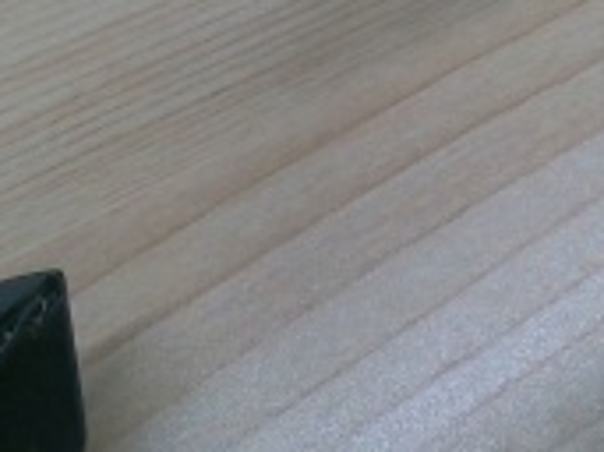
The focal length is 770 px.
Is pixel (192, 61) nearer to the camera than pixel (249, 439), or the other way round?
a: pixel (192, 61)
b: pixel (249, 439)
b
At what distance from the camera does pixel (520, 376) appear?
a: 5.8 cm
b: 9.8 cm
b
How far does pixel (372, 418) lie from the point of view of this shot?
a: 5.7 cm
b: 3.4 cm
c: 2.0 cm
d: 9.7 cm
d
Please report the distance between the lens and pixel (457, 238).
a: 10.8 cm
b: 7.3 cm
a
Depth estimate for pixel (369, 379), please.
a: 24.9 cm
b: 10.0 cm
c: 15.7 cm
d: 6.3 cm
b
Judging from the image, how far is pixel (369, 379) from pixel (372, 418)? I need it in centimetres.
0.5 cm
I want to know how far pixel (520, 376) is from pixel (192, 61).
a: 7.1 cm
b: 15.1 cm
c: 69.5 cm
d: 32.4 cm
a
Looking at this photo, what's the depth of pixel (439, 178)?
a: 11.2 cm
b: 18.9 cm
a
